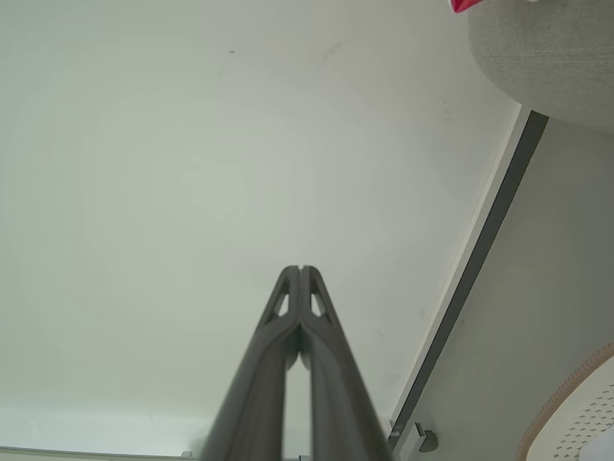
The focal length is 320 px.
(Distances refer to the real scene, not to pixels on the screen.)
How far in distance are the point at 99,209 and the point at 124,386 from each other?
0.56 m

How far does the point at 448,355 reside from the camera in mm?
844

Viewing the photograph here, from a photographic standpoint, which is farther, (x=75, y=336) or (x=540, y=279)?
(x=75, y=336)

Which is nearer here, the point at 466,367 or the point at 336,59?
the point at 336,59

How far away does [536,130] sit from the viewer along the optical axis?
60.6 cm

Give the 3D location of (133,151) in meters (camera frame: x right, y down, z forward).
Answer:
(-0.318, -0.144, 0.581)

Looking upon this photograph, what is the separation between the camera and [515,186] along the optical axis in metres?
0.66

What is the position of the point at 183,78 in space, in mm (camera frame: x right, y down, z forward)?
(-204, -252, 536)

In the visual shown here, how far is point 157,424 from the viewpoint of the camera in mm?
956

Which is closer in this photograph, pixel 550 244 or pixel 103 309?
pixel 550 244

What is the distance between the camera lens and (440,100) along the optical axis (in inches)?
22.75

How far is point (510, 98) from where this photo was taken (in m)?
0.58

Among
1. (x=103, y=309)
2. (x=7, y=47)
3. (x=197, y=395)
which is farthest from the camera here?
(x=197, y=395)

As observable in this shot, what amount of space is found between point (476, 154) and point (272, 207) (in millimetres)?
417

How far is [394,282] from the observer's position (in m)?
0.76

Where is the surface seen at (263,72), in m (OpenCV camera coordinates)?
(-0.073, -0.261, 0.540)

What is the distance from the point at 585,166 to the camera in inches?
20.37

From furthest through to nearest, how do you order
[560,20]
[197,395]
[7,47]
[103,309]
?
[197,395]
[103,309]
[7,47]
[560,20]

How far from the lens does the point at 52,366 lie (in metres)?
0.81

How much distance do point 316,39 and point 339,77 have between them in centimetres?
6.7

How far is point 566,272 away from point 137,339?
0.95 metres

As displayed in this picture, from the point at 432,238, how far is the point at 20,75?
0.83m

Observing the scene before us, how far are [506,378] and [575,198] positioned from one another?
1.253 feet
